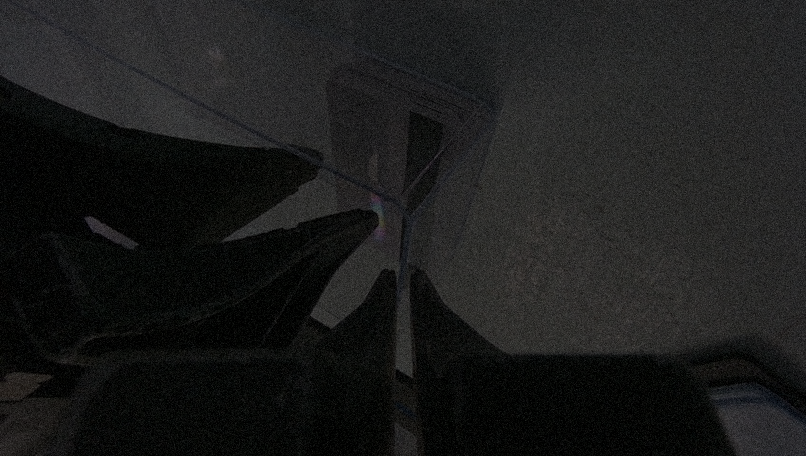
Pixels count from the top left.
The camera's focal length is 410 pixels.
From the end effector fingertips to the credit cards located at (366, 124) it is 5.9 cm.
